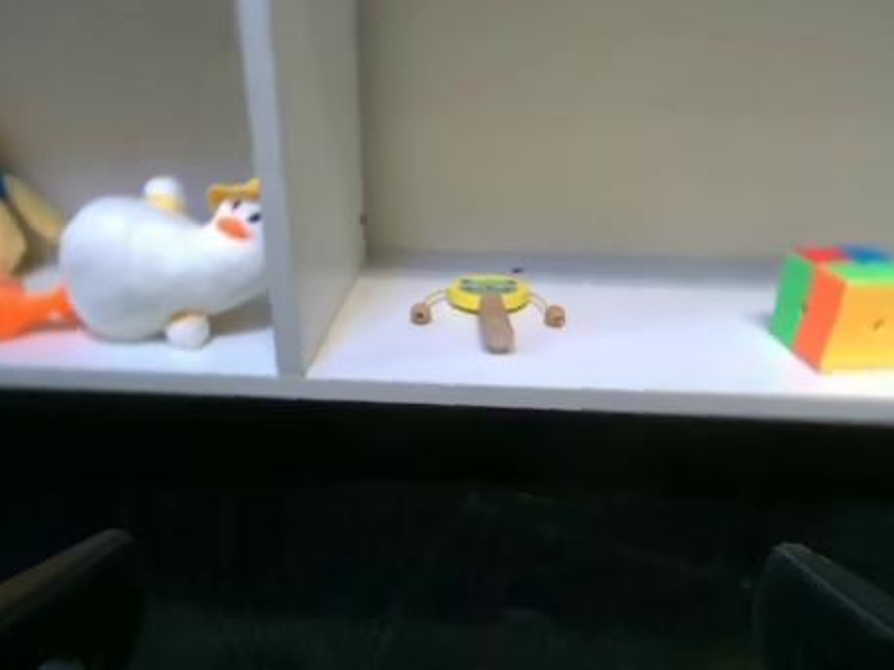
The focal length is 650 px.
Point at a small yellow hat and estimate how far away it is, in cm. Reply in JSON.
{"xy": [233, 192], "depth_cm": 34.0}
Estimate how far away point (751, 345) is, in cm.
35.6
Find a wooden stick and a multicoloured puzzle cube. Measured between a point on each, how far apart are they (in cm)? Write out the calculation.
Wooden stick: pixel (491, 310), depth ≈ 37.2 cm
Multicoloured puzzle cube: pixel (849, 302), depth ≈ 31.2 cm
Gap across the image ≈ 17.1 cm
Depth gap = 37.2 − 31.2 = 6.0 cm
Distance = √(gap across the image² + depth gap²) = √(17.1² + 6.0²) = 18.1 cm
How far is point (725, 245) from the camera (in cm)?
47.7
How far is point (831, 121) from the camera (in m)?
0.43
